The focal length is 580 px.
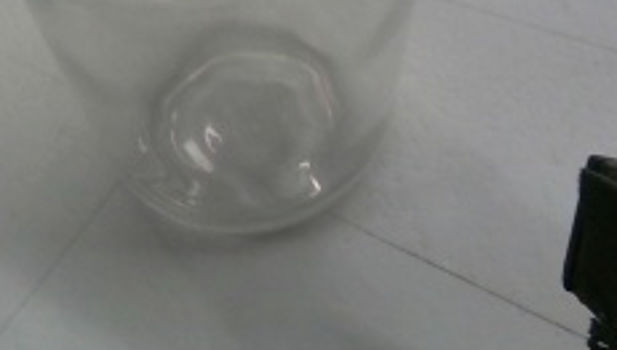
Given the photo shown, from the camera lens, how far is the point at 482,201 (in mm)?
171

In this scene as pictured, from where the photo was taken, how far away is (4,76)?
0.196 metres

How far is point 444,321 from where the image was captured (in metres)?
0.156

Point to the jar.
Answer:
[247,89]

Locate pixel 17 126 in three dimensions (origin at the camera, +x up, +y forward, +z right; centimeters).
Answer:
(1.6, 18.5, -9.9)

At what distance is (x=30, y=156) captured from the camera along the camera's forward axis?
179 millimetres

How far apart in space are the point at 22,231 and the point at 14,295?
2.0cm

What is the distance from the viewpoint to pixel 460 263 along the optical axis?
0.533ft

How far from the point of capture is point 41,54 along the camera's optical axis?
0.660ft

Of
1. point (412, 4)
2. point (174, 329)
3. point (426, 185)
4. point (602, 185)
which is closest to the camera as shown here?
point (602, 185)

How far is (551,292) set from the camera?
15.9 cm

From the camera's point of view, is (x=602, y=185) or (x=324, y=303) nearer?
(x=602, y=185)

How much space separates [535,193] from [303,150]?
2.58 inches

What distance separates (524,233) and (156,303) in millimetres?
101

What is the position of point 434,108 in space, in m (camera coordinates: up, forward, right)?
(0.021, 0.187, 0.038)

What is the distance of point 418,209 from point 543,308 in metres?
0.039

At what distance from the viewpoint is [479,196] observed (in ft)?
0.565

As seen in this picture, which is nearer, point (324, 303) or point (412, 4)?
point (324, 303)
